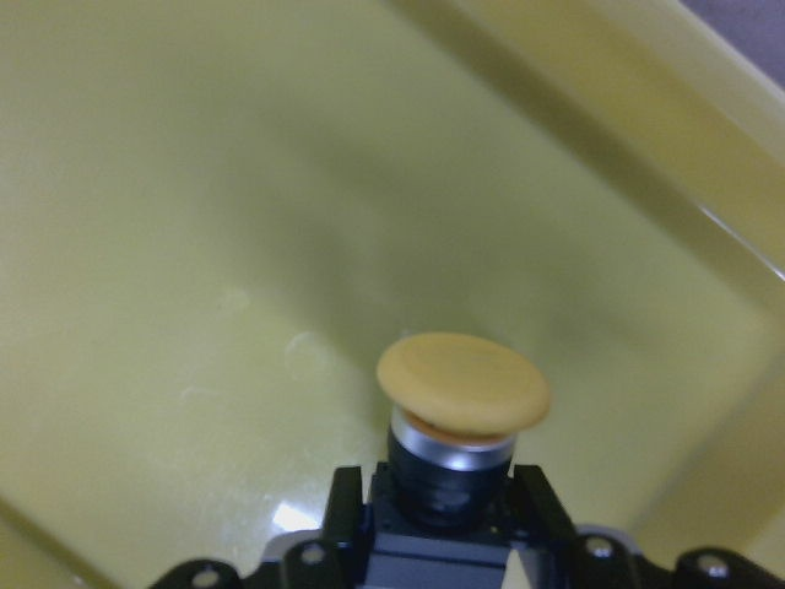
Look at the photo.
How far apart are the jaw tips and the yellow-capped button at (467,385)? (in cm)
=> About 5.1cm straight-line.
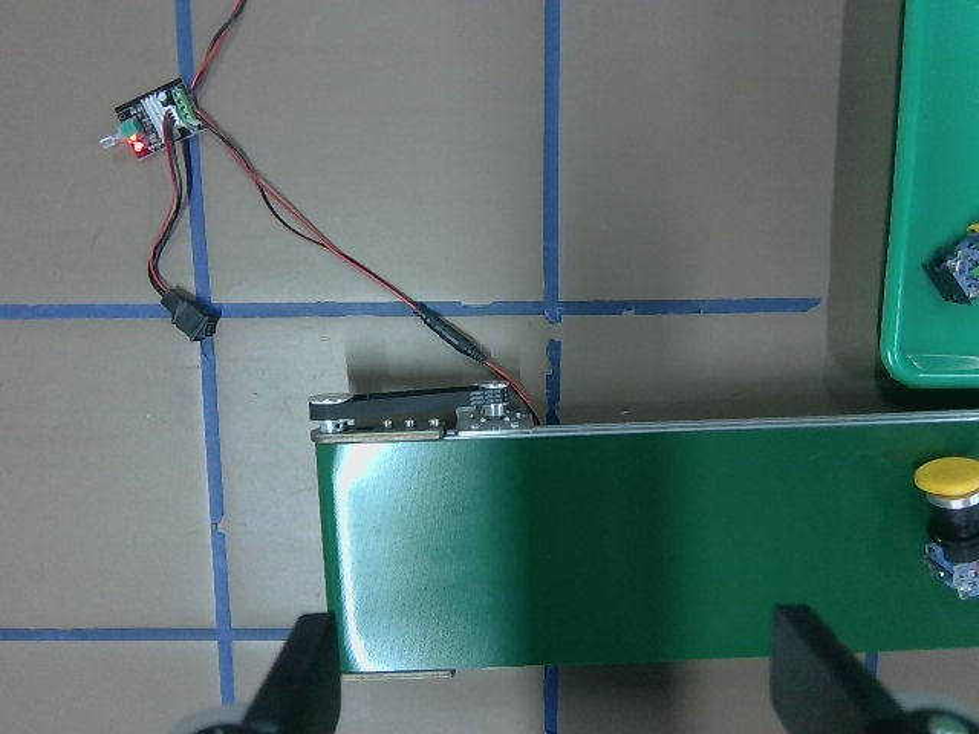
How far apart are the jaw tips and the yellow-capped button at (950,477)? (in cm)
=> About 36.6cm straight-line.
